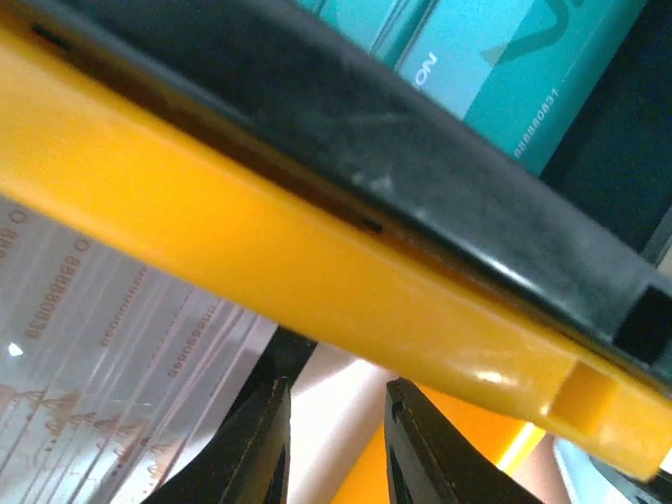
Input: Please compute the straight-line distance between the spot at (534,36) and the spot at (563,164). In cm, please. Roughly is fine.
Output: 3cm
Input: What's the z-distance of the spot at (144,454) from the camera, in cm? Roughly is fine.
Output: 10cm
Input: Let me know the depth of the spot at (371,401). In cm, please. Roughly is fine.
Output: 12cm
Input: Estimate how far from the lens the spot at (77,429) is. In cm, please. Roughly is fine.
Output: 10cm
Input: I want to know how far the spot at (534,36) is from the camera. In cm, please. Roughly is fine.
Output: 10cm
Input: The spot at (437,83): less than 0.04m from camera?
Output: no
